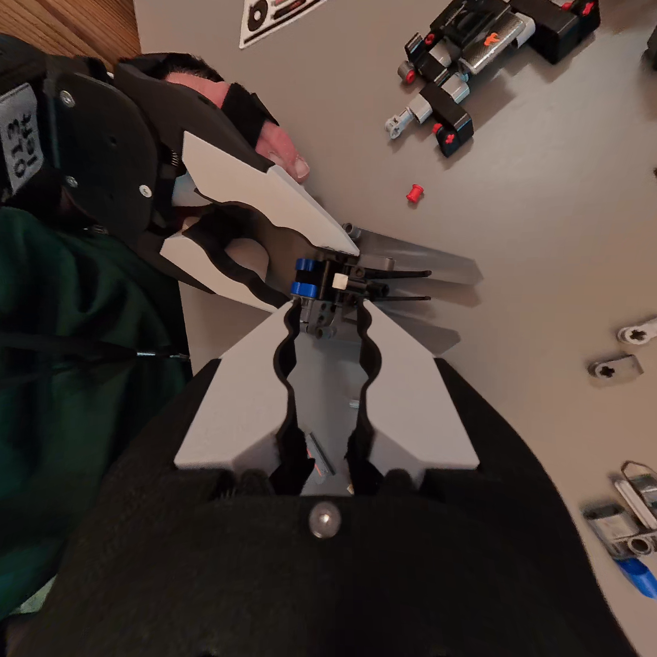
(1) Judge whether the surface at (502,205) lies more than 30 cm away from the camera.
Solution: no
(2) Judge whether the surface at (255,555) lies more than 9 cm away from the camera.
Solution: no
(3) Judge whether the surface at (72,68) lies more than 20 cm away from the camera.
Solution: no
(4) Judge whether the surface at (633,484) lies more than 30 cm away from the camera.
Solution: no
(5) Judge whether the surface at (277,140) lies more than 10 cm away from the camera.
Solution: yes
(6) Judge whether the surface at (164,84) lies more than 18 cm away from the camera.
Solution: no
